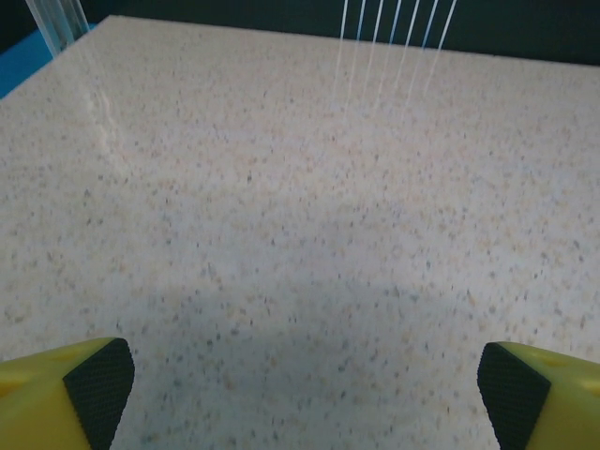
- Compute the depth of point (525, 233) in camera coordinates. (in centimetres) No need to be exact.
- 23 centimetres.
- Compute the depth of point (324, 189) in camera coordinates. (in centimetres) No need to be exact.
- 25 centimetres.
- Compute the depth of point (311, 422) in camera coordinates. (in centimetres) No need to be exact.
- 15 centimetres.
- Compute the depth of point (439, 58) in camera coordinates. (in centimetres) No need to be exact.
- 39 centimetres.
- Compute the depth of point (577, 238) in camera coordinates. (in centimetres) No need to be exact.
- 23 centimetres.
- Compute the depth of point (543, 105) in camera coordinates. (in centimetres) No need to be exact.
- 34 centimetres.
